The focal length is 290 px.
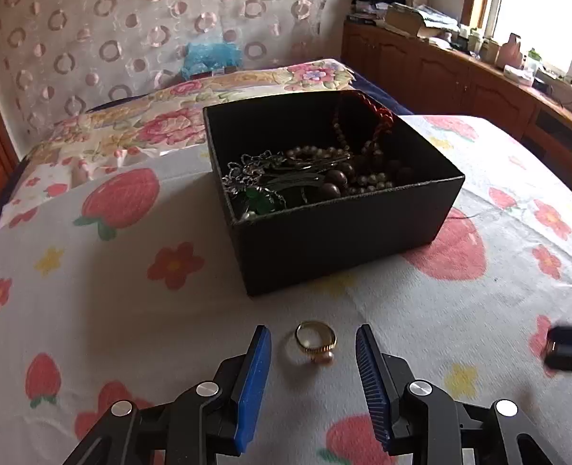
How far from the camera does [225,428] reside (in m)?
0.063

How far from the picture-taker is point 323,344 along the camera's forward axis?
134 mm

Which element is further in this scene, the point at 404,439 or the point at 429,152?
the point at 429,152

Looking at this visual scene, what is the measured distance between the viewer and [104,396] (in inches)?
4.43

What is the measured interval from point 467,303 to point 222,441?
154 millimetres

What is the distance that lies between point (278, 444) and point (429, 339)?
0.305 ft

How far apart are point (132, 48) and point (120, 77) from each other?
0.684ft

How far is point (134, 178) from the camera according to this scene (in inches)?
9.14

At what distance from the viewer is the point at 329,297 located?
15.4 cm

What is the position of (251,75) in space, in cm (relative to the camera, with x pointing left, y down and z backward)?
(16.6, -69.3, -116.2)

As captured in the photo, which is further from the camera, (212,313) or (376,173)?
(376,173)

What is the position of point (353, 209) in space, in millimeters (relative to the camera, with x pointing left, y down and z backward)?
(-30, -10, -128)

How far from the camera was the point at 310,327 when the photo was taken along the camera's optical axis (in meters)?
0.142

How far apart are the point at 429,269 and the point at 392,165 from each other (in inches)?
2.98

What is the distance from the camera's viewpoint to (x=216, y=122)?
7.82 inches

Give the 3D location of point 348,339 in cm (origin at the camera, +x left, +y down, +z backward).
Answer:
(-3.1, 5.3, -13.7)

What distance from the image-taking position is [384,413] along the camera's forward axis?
0.064 meters

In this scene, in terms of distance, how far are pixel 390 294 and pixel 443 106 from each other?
1535 mm

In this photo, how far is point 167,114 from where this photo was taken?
97.9 centimetres

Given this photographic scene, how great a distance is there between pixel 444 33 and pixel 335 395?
74.33 inches

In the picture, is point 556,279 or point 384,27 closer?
point 556,279

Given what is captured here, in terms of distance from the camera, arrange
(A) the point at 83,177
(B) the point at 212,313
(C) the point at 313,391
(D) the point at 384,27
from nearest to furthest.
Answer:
(C) the point at 313,391
(B) the point at 212,313
(A) the point at 83,177
(D) the point at 384,27

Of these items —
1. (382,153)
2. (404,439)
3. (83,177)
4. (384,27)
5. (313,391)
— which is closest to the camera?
(404,439)
